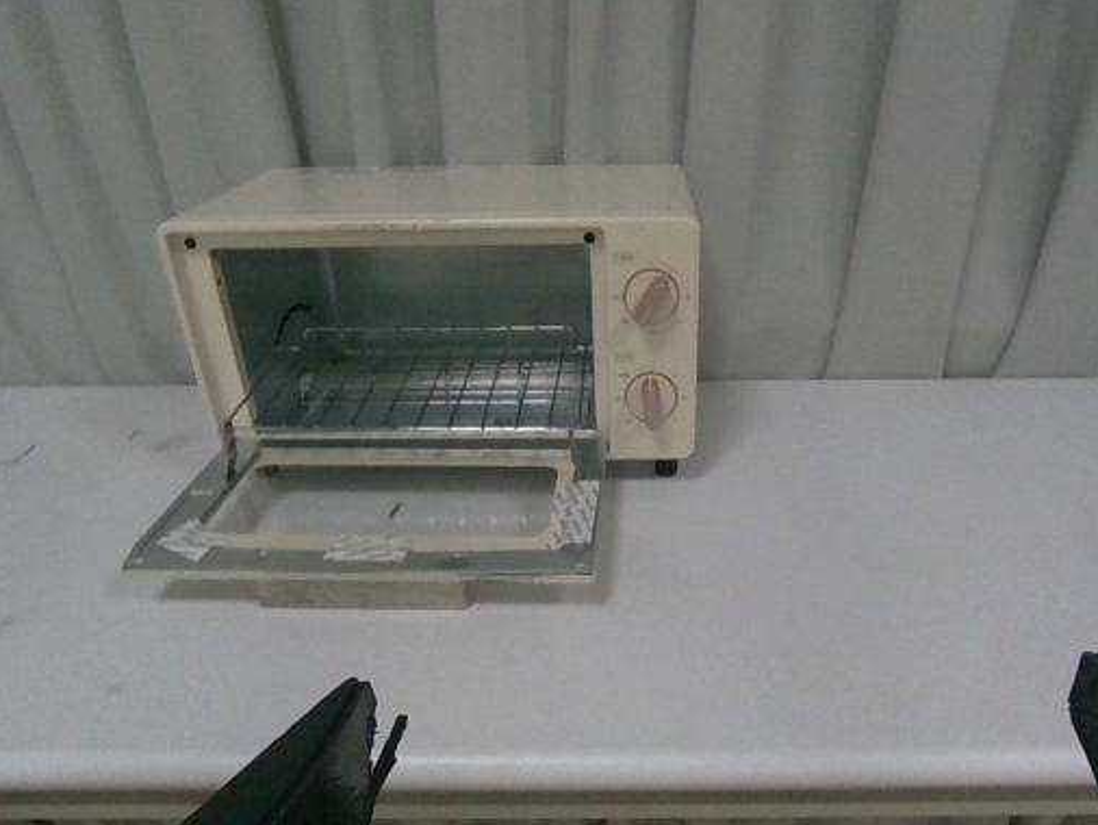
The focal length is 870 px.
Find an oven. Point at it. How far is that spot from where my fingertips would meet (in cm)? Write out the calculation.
Where the fingertips would meet: at (687, 684), depth ≈ 10.0 cm
Oven: at (428, 348), depth ≈ 76.7 cm
Ahead = object depth - fingertip depth = 76.7 - 10.0 = 66.7 cm
Right of the fingertips ≈ -17.7 cm
Down from the fingertips ≈ -14.8 cm
Straight-line distance = sqrt(ahead^2 + right^2 + down^2) = sqrt(66.7^2 + (-17.7)^2 + (-14.8)^2) = 70.6 cm
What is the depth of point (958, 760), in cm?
43.1
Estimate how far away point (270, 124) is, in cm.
68.2
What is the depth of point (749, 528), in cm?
61.2
